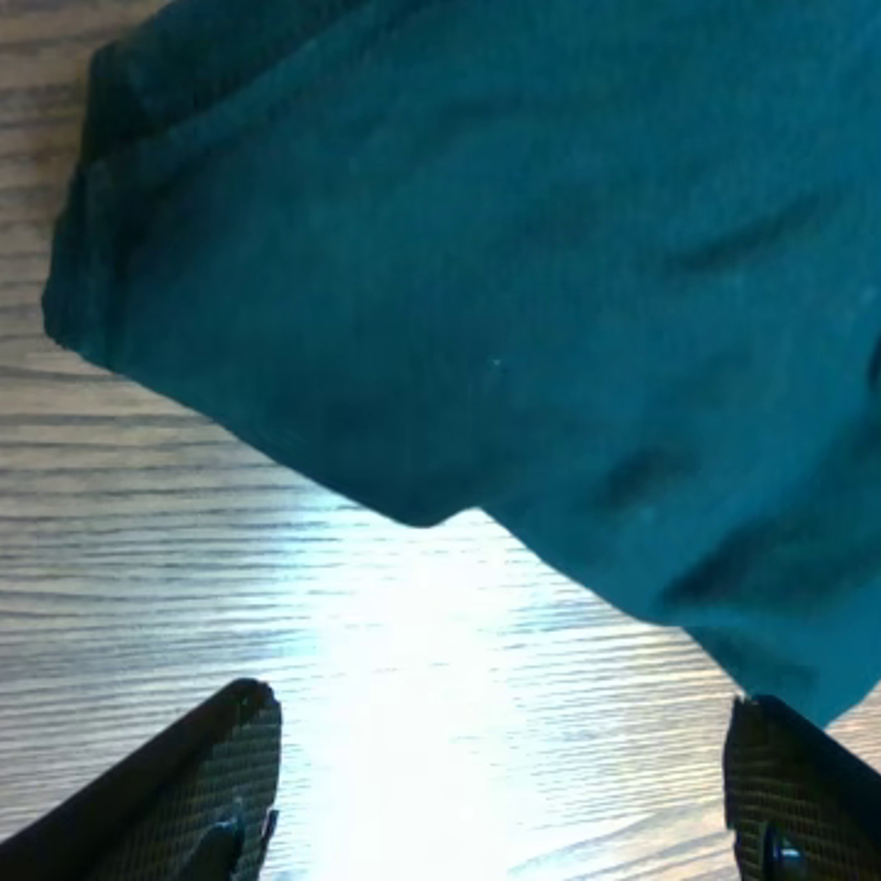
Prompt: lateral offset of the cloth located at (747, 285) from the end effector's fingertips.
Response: 2.1 inches to the right, approximately.

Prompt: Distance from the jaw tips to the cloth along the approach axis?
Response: Still 4.1 inches.

